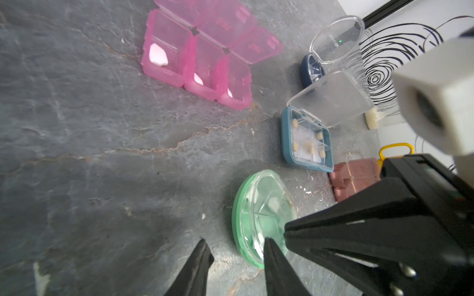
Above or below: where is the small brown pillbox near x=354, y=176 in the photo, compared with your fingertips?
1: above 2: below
1
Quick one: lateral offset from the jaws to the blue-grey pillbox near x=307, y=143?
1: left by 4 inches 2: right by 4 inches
2
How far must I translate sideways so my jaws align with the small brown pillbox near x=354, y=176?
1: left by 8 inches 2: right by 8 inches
2
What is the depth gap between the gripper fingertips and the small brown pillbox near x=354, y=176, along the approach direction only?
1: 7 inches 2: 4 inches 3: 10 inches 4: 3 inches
1
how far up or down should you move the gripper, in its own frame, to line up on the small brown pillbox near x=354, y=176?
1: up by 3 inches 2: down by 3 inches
2
